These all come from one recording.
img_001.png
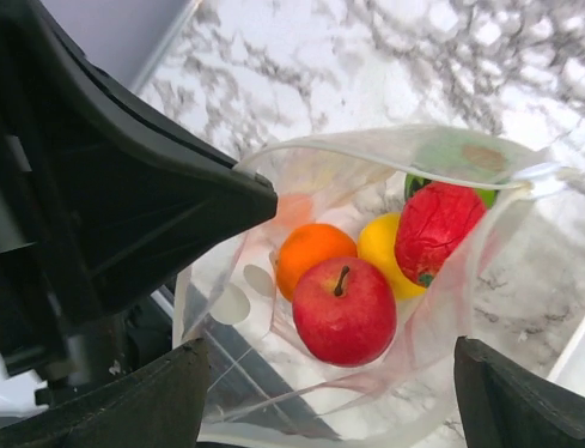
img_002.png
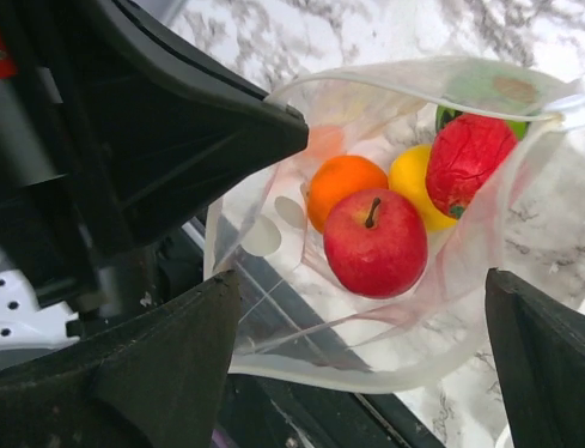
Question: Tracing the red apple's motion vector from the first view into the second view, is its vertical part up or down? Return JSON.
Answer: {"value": "up"}

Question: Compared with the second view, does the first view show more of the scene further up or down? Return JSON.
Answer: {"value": "up"}

